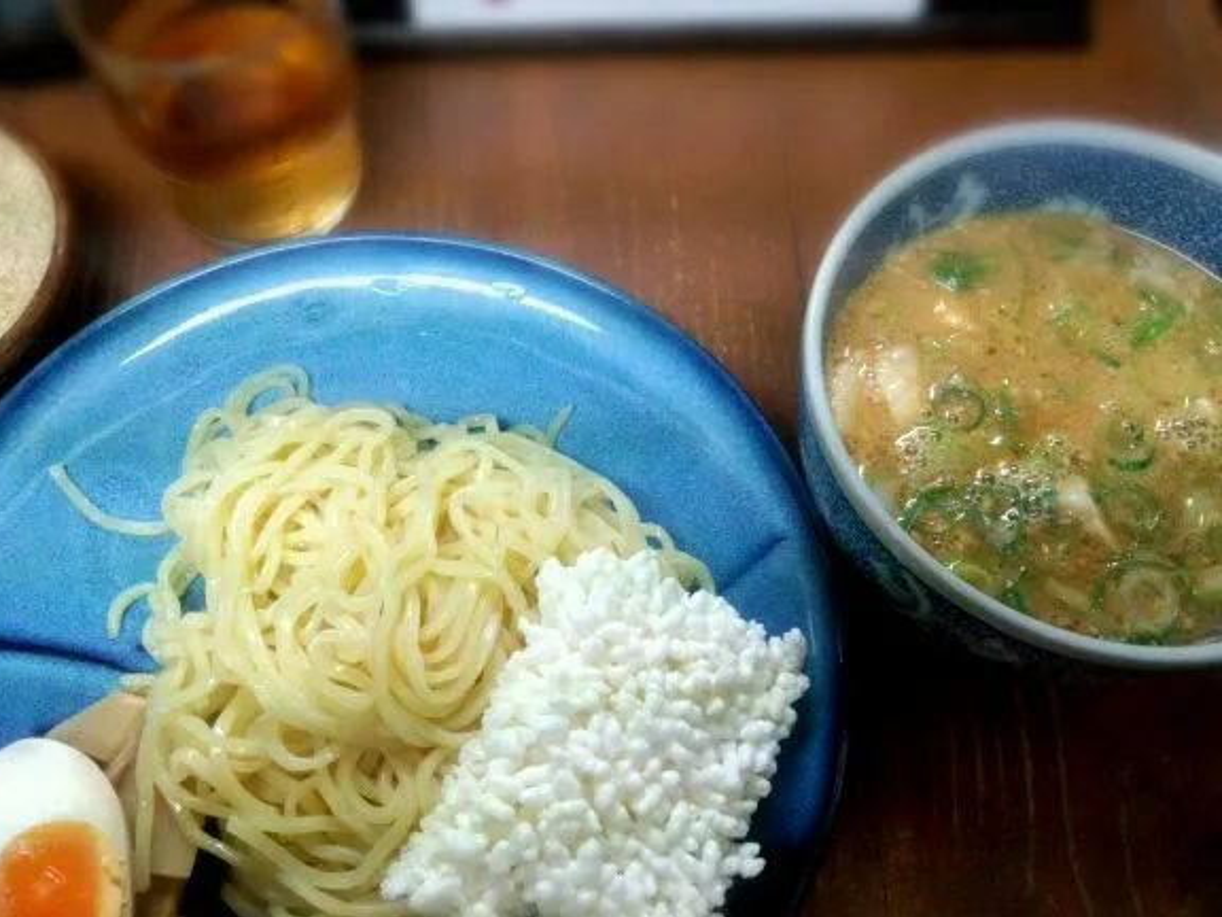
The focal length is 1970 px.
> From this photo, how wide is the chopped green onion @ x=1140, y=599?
about 0.8 inches
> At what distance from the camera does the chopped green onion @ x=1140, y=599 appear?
about 17.6 inches
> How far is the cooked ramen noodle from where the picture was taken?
about 18.6 inches
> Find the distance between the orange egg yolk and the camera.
about 17.2 inches
